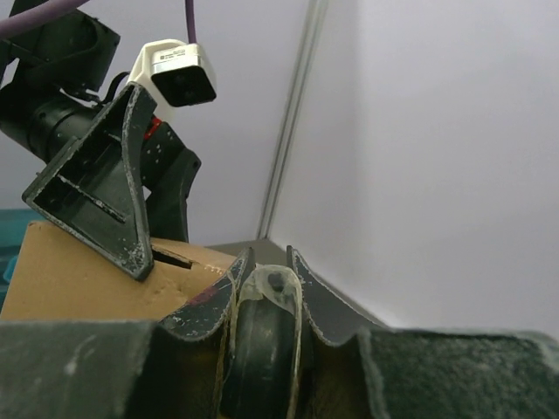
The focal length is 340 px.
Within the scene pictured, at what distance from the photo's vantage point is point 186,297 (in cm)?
19.7

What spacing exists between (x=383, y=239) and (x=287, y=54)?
1.620 feet

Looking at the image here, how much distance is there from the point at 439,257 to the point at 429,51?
0.39 meters

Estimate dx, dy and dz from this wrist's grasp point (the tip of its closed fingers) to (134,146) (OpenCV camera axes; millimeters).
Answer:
(-90, -63, 72)

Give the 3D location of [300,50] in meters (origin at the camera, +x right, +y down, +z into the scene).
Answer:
(0.051, -0.401, 0.841)

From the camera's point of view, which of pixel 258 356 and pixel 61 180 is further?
pixel 61 180

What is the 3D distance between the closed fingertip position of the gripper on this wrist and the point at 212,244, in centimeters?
77.0

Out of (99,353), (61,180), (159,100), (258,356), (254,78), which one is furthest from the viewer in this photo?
(254,78)

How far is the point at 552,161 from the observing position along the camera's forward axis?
1.682 feet

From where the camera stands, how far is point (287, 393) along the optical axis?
0.262ft

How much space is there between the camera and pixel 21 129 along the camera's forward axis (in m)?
0.27

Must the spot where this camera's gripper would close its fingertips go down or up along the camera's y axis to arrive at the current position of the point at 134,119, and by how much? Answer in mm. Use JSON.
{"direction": "up", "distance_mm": 81}

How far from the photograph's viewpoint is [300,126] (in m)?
0.89

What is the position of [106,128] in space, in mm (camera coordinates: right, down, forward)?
(-112, -54, 220)

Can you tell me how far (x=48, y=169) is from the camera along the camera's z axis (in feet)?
0.68

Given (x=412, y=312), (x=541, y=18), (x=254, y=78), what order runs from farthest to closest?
1. (x=254, y=78)
2. (x=412, y=312)
3. (x=541, y=18)

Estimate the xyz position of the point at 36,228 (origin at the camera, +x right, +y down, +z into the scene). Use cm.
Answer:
(-15.7, 1.0, 21.9)

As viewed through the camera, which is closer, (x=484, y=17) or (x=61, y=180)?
(x=61, y=180)

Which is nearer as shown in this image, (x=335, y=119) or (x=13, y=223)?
(x=13, y=223)

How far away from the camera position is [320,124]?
0.84 meters

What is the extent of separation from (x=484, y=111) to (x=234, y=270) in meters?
0.61

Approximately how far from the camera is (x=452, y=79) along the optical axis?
0.61m

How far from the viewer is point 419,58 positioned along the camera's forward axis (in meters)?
0.66

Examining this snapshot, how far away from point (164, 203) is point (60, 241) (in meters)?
0.09

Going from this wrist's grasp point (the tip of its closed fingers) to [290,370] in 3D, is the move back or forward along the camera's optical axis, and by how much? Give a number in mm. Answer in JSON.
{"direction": "back", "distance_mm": 67}

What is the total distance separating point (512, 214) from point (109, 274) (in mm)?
595

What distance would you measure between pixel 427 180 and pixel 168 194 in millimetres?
526
